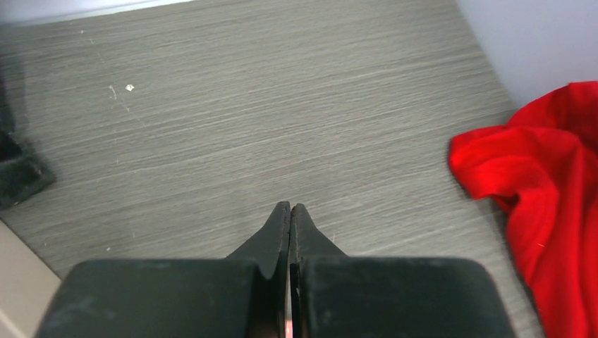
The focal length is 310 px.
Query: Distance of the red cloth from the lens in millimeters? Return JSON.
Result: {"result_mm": 261}
